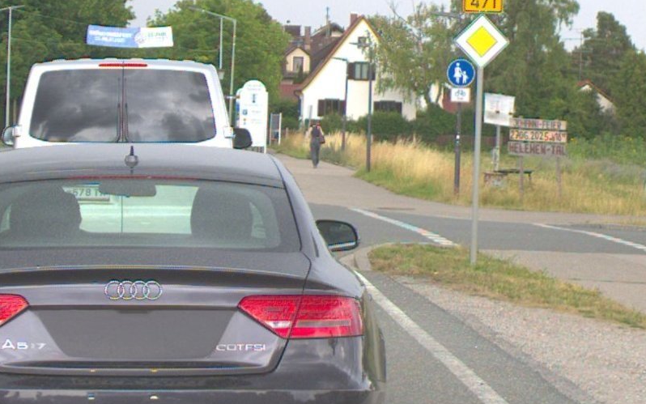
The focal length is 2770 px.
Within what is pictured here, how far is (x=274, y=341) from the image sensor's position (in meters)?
8.99

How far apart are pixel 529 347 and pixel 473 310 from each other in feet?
9.10

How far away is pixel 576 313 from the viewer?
2290 centimetres

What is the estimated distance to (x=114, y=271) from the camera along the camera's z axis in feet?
29.4

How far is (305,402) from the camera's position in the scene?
8985 millimetres

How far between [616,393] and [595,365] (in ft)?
6.12

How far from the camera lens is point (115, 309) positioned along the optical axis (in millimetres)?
9040

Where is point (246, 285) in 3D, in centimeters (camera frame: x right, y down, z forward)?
(-25, 27, 898)

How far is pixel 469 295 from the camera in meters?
24.4

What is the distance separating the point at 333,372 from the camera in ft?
29.8

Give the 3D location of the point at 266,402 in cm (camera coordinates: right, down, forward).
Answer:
(-18, 64, 892)

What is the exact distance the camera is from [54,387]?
8914mm

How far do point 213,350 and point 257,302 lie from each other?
8.4 inches

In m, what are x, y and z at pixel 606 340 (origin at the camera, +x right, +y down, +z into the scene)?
(2.07, 1.01, 20.42)

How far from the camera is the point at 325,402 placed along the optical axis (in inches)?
354
